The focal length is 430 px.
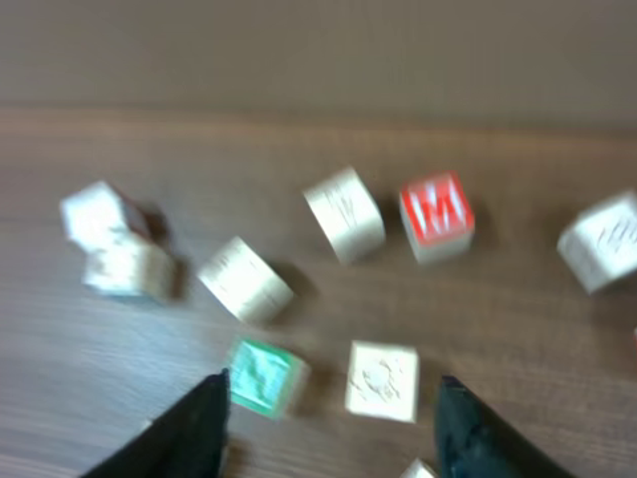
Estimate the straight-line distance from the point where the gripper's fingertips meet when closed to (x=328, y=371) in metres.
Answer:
0.14

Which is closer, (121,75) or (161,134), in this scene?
(121,75)

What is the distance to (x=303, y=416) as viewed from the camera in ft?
0.75

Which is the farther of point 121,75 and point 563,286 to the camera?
point 121,75

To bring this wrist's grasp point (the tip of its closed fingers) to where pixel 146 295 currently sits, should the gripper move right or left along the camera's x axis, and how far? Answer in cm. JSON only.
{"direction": "left", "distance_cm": 10.4}

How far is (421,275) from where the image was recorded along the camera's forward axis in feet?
0.80

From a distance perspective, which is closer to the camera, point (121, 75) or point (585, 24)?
point (585, 24)

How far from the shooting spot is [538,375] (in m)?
0.21

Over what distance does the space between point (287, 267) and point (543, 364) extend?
14.9cm

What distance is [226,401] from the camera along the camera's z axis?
0.313 ft

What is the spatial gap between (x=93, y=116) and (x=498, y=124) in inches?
11.76

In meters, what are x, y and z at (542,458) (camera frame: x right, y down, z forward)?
(0.032, 0.031, 0.059)

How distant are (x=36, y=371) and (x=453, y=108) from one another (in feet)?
1.00

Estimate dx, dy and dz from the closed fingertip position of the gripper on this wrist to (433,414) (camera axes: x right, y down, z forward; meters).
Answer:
(0.056, 0.055, 0.122)

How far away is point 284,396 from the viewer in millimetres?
212

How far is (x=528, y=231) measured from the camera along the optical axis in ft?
0.79

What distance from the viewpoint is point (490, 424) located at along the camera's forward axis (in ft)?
0.23

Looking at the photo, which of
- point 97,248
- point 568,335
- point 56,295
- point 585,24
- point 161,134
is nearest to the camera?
point 585,24

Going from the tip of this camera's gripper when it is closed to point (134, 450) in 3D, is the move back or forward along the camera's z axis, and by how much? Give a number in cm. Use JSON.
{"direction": "back", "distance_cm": 3.3}

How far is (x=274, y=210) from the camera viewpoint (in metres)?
0.28

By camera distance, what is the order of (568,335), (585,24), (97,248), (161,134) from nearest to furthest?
(585,24), (568,335), (97,248), (161,134)

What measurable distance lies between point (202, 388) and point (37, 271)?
0.882 ft

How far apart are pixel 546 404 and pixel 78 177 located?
1.093 ft

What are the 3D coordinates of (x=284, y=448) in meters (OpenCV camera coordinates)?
(-0.017, 0.109, 0.224)

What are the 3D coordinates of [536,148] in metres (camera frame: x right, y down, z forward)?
(0.135, -0.056, 0.260)

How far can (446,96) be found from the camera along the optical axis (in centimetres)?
25.5

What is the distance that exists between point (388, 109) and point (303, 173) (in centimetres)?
6.9
